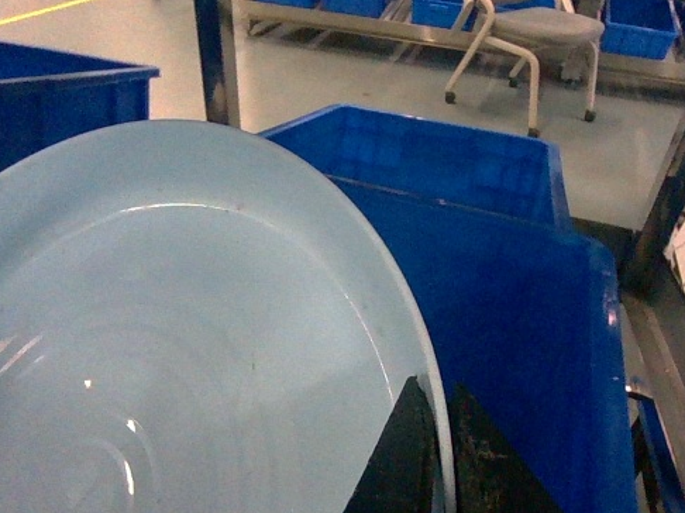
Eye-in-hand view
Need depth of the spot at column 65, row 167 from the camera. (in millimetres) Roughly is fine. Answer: 147
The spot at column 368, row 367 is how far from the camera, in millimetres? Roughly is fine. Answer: 106
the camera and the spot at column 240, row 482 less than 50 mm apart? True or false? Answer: False.
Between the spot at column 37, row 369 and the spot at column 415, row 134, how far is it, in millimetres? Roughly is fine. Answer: 734
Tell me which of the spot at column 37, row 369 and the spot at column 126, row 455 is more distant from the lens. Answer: spot at column 37, row 369
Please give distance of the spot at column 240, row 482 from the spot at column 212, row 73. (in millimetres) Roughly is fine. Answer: 820
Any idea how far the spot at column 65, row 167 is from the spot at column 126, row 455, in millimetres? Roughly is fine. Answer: 73
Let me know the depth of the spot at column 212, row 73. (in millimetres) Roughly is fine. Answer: 851
